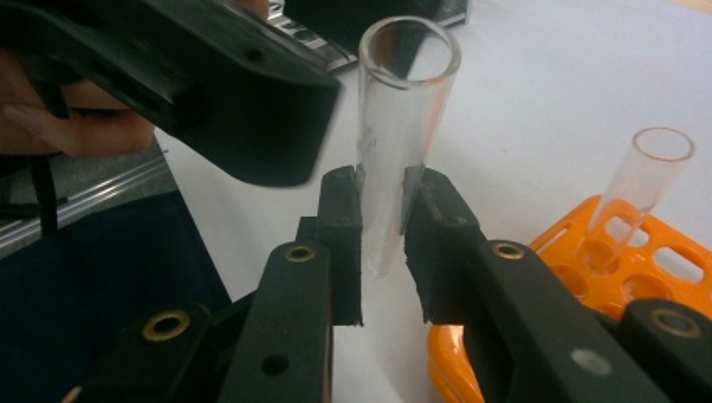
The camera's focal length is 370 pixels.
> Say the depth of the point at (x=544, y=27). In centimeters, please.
approx. 36.1 cm
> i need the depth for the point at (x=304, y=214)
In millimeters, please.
approx. 248 mm
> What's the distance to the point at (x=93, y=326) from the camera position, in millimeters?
approx. 251 mm
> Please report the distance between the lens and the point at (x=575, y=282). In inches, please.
approx. 6.1 in
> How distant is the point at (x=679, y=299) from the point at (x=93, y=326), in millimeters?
approx. 332 mm
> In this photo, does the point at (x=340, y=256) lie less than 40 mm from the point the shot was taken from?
no
